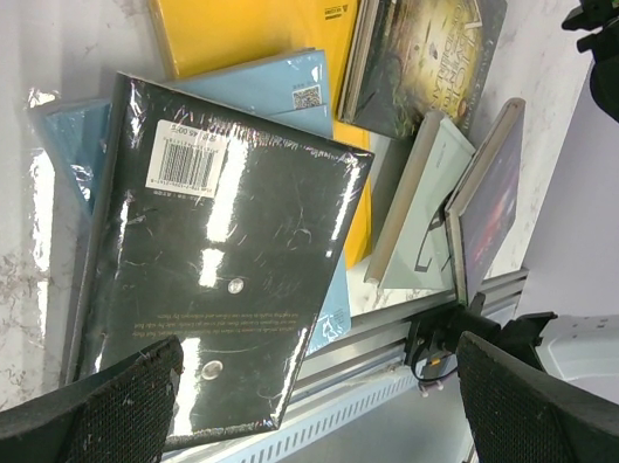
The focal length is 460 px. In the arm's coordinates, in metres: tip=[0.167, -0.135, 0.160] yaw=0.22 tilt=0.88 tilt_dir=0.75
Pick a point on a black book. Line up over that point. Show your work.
Black book: at (225, 209)
Where the gripper would land: (142, 244)
Gap right in the image: about 0.044 m
Gap up in the image: about 0.009 m
Image right, in the arm's axes = (cos(yaw), sin(yaw)) = (cos(0.22), sin(0.22)) = (0.976, 0.218)
Image up, in the arm's axes = (-sin(yaw), cos(yaw)) = (-0.218, 0.976)
Move = gap right * image right + gap up * image up = 0.044 * (0.976, 0.218) + 0.009 * (-0.218, 0.976) = (0.041, 0.018) m
Goal = tip + move = (0.167, -0.135) + (0.041, 0.018) = (0.208, -0.117) m
Distance to move = sqrt(0.041^2 + 0.018^2) = 0.045 m
Lined up before moving (within 0.02 m)? 0.045 >= 0.02, so no
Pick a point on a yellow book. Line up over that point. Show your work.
Yellow book: at (219, 34)
Where the gripper would land: (142, 244)
Gap right in the image: about 0.071 m
Gap up in the image: about 0.091 m
Image right, in the arm's axes = (cos(yaw), sin(yaw)) = (cos(0.22), sin(0.22)) = (0.976, 0.218)
Image up, in the arm's axes = (-sin(yaw), cos(yaw)) = (-0.218, 0.976)
Move = gap right * image right + gap up * image up = 0.071 * (0.976, 0.218) + 0.091 * (-0.218, 0.976) = (0.049, 0.104) m
Goal = tip + move = (0.167, -0.135) + (0.049, 0.104) = (0.216, -0.031) m
Distance to move = sqrt(0.049^2 + 0.104^2) = 0.115 m
Lined up before moving (within 0.02 m)? 0.115 >= 0.02, so no
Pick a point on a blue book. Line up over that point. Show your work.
Blue book: at (269, 87)
Where the gripper would land: (142, 244)
Gap right in the image: about 0.086 m
Gap up in the image: about 0.066 m
Image right, in the arm's axes = (cos(yaw), sin(yaw)) = (cos(0.22), sin(0.22)) = (0.976, 0.218)
Image up, in the arm's axes = (-sin(yaw), cos(yaw)) = (-0.218, 0.976)
Move = gap right * image right + gap up * image up = 0.086 * (0.976, 0.218) + 0.066 * (-0.218, 0.976) = (0.070, 0.083) m
Goal = tip + move = (0.167, -0.135) + (0.070, 0.083) = (0.237, -0.052) m
Distance to move = sqrt(0.070^2 + 0.083^2) = 0.109 m
Lined up before moving (within 0.02 m)? 0.109 >= 0.02, so no
